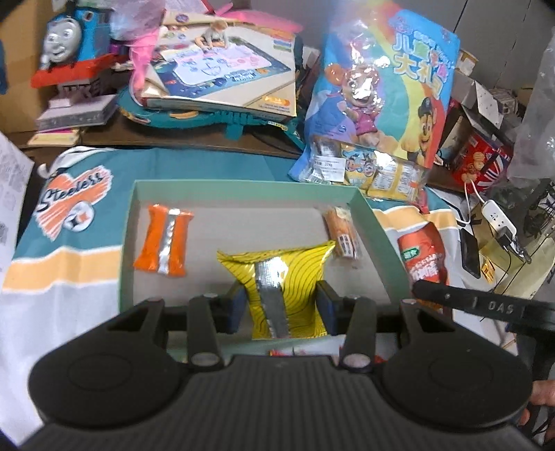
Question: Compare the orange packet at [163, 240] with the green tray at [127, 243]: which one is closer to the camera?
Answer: the green tray

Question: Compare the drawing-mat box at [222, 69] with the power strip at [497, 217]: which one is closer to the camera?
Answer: the drawing-mat box

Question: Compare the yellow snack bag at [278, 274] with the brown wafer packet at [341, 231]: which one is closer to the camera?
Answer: the yellow snack bag

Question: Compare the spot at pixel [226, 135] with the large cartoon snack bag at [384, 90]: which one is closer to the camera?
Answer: the large cartoon snack bag at [384, 90]

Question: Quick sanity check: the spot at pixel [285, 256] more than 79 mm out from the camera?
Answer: yes

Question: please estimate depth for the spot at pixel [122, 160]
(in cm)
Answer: 41.3 cm

